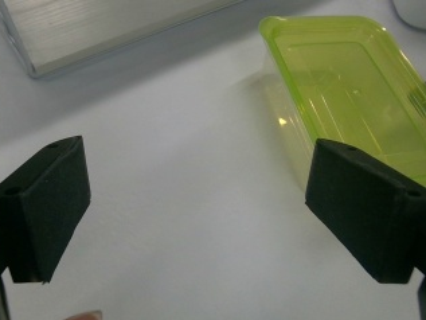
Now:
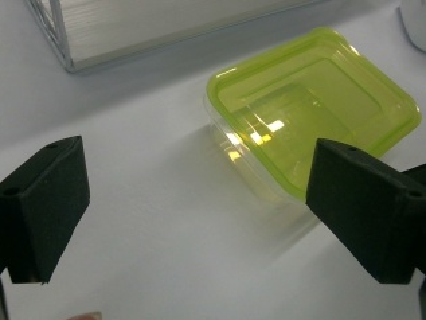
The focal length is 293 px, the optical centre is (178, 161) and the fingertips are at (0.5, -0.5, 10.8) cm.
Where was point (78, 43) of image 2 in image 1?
[39, 47]
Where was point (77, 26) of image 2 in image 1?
[38, 28]
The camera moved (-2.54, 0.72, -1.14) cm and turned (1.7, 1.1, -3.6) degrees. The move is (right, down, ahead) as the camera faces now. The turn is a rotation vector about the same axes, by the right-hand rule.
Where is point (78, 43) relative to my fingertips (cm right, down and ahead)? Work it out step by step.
Same point in image 1: (39, 47)
Lens distortion: small
Corrected for the turn = (39, 47) rotated by (-1.7, -1.1, 3.6) degrees = (41, 47)
Disparity in x = 41 - 78 = -37 px
Pixels from centre = 41 - 178 = -137 px
Depth = (focal length × move right - pixels from centre × move ahead) / disparity = (293 × (-2.54) - (-137) × (-1.14)) / (-37) = (-744.22 - 156.18) / (-37) = -900.4 / (-37) = 24.3 cm
Right of the camera ≈ -8.4 cm
Down from the camera ≈ -9.9 cm
Offset = (right, down, depth) - fingertips = (-8.4, -9.9, 24.3) - (0.5, -0.5, 10.8) = (-8.9, -9.4, 13.5) cm
If I closed now, would that point be between the fingertips? no
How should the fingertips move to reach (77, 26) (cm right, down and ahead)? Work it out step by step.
Same point in image 1: (38, 28)
Lens distortion: small
Corrected for the turn = (38, 28) rotated by (-1.7, -1.1, 3.6) degrees = (41, 29)
Disparity in x = 41 - 77 = -36 px
Pixels from centre = 41 - 178 = -137 px
Depth = (focal length × move right - pixels from centre × move ahead) / disparity = (293 × (-2.54) - (-137) × (-1.14)) / (-36) = (-744.22 - 156.18) / (-36) = -900.4 / (-36) = 25.0 cm
Right of the camera ≈ -8.7 cm
Down from the camera ≈ -11.7 cm
Offset = (right, down, depth) - fingertips = (-8.7, -11.7, 25.0) - (0.5, -0.5, 10.8) = (-9.2, -11.2, 14.2) cm
If I closed now, would that point be between the fingertips? no
